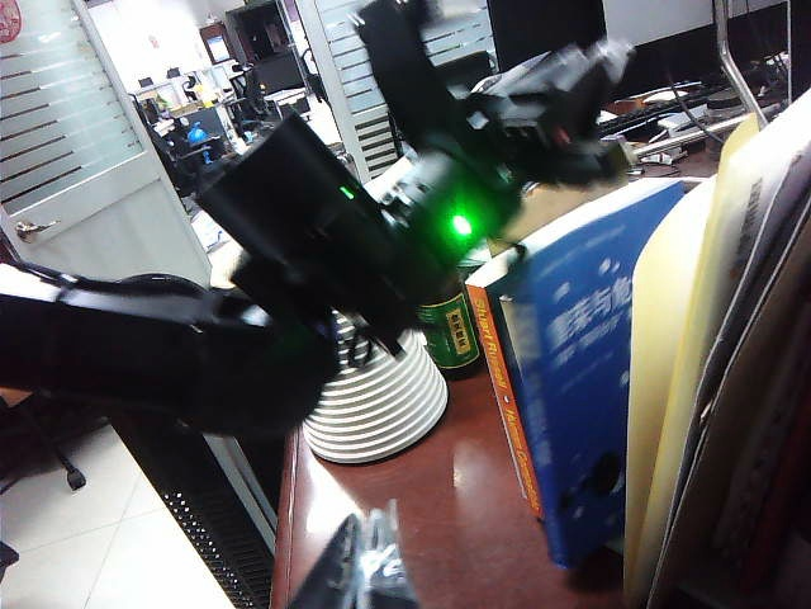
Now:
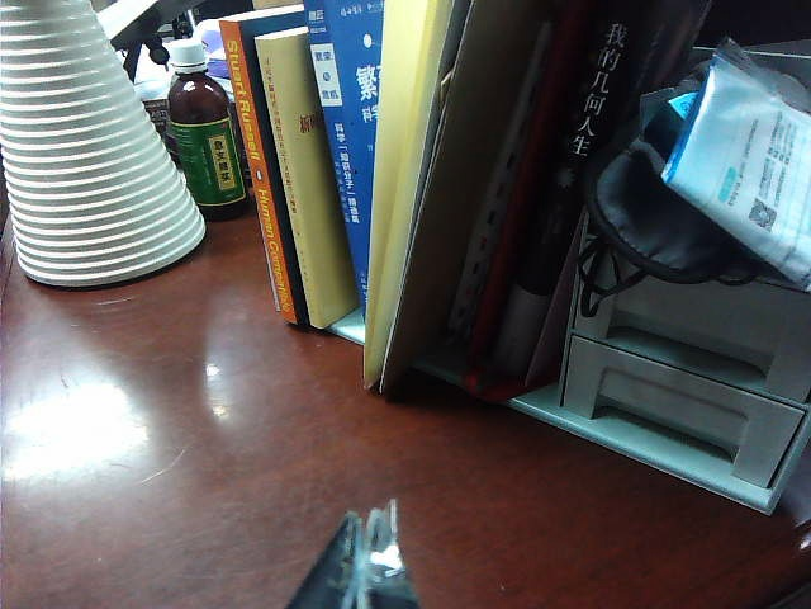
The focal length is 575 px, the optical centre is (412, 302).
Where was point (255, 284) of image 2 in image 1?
[497, 459]
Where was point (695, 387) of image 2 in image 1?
out of view
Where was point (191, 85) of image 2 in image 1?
hidden
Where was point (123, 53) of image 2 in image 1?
hidden
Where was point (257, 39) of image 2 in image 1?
[502, 300]
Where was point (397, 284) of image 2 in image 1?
[659, 544]
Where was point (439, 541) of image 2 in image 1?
out of view
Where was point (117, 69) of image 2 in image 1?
hidden
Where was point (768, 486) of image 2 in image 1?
out of view
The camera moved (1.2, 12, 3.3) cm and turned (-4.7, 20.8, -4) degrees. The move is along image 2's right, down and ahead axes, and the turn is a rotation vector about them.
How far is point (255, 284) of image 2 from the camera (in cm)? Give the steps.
In image 1: (497, 459)
Lens distortion: small
Corrected for the turn = (497, 459) rotated by (4.7, -20.8, 4) degrees = (276, 409)
Shift in y = 409 - 284 = 125 px
Pixels from centre = 409 - 302 = 107 px
Depth = (focal length * move down - pixels from centre * move ahead) / shift = (575 * 12 - 107 * 3.3) / 125 = (6900 - 353.1) / 125 = 6546.9 / 125 = 52.4 cm
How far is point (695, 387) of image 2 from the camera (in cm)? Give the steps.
In image 1: out of view, so can't triangulate
Estimated depth ~ 30.8 cm
